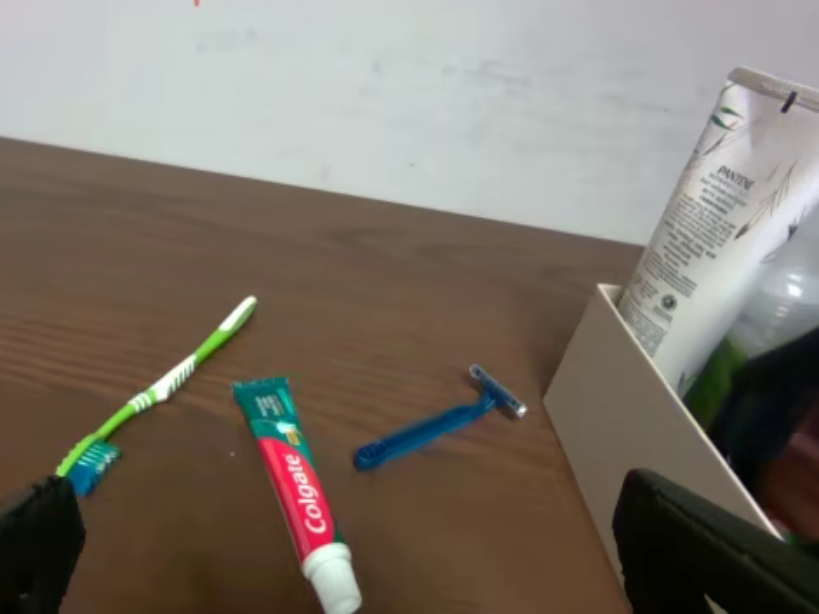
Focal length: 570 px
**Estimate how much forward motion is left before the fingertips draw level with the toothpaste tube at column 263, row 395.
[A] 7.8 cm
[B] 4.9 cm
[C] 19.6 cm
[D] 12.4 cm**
C

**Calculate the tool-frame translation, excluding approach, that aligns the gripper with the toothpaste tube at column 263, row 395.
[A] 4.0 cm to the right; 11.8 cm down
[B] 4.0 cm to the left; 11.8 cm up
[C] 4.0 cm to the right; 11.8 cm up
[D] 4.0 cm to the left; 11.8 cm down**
D

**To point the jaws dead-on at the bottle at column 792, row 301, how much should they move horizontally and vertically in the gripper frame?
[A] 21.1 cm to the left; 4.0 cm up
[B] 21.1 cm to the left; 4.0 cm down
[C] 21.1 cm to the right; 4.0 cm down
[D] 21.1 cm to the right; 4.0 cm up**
C

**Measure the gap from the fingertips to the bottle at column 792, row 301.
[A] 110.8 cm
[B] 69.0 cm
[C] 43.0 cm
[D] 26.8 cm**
D

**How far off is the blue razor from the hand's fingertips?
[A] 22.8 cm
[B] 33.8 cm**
A

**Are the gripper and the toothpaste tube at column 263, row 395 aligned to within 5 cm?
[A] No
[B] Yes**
A

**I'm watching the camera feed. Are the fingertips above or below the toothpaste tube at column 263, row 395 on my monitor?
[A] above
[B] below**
B

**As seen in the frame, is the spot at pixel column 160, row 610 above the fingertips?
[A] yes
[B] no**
B

